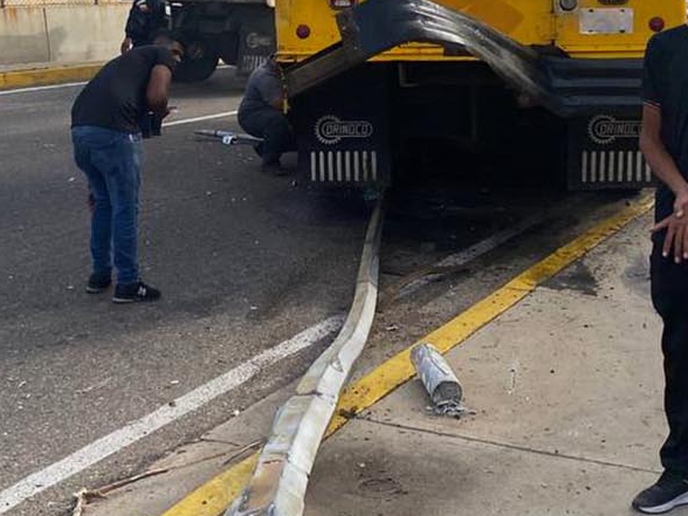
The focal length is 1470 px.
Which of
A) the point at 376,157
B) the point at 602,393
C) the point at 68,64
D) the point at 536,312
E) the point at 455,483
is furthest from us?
the point at 68,64

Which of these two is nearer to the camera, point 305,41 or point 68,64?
point 305,41

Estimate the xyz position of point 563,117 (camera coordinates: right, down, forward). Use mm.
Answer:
(1276, -822, 8663)

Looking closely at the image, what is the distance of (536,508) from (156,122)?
3.65 metres

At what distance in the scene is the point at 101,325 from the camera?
738 cm

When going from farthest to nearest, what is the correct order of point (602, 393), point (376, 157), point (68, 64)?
point (68, 64) > point (376, 157) > point (602, 393)

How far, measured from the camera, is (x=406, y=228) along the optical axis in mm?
9991

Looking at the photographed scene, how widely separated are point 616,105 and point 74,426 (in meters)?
4.17

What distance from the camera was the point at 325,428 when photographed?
17.9 ft

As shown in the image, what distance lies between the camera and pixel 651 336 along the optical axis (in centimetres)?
698

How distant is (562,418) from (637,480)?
653 millimetres

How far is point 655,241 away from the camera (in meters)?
4.65

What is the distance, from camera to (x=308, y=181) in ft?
30.5

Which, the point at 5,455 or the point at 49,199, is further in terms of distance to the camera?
the point at 49,199

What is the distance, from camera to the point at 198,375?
261 inches

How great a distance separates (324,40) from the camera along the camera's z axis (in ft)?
31.1

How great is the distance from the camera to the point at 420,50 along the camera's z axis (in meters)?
8.80

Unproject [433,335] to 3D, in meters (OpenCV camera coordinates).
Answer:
(0.41, 0.35, 6.85)

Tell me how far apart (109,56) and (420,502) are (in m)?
19.6

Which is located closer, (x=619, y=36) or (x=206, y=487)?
(x=206, y=487)

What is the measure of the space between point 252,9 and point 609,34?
10.8 m

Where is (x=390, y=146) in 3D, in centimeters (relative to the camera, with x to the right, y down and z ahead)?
(29, -70, 924)

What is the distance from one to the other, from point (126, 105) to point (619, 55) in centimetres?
329
